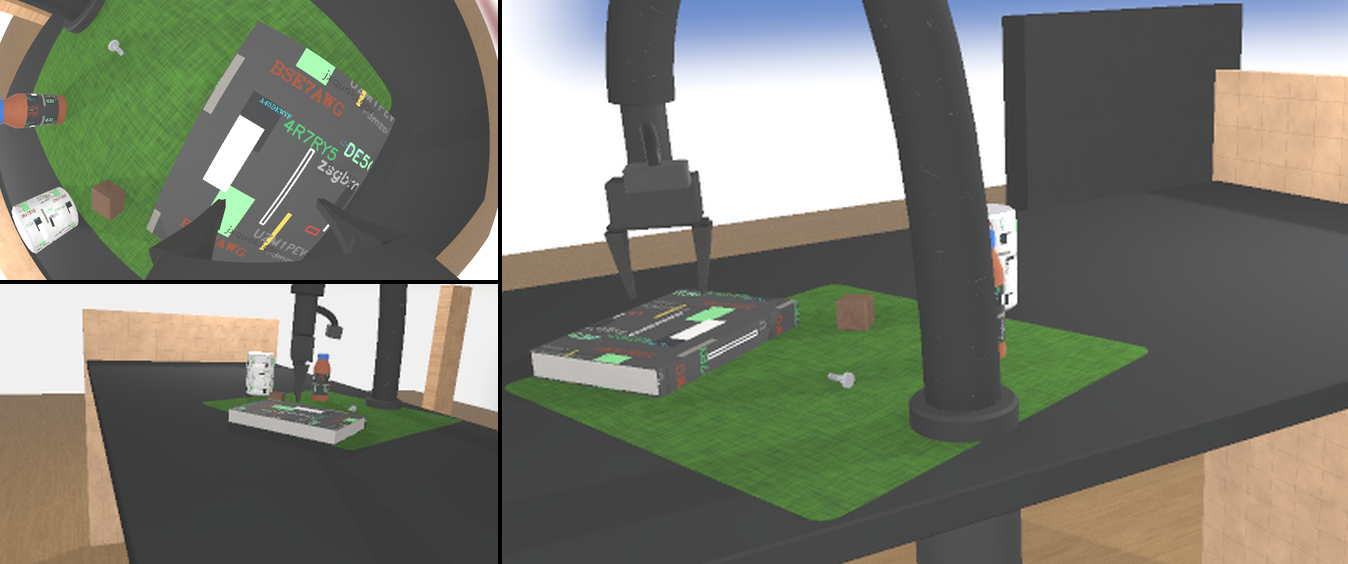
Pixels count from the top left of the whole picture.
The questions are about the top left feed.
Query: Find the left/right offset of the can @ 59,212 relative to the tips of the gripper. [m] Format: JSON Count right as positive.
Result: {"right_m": -0.298}
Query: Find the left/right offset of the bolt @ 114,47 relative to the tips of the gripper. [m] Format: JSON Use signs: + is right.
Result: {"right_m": -0.171}
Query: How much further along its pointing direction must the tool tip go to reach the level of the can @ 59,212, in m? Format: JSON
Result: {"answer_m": 0.023}
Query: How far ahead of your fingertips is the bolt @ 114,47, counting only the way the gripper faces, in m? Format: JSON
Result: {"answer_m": 0.047}
